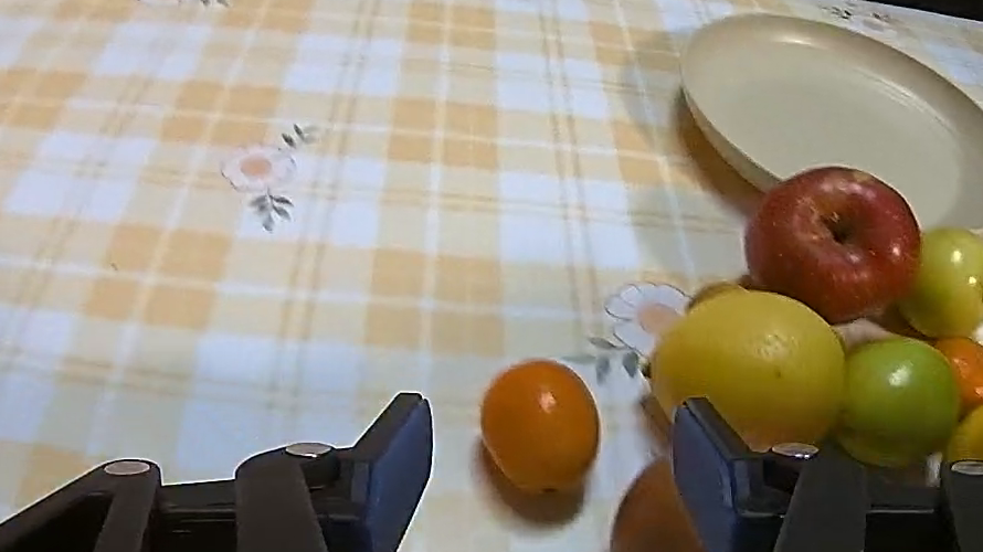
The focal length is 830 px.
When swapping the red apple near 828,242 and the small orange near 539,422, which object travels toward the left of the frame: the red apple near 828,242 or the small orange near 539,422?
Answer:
the red apple
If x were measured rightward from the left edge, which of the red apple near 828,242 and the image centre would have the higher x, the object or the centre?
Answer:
the object
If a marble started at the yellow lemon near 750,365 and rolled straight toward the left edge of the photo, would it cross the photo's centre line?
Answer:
yes
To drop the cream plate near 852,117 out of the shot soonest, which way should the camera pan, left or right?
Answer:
left
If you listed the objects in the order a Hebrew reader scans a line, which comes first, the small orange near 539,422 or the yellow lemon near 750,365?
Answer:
the yellow lemon
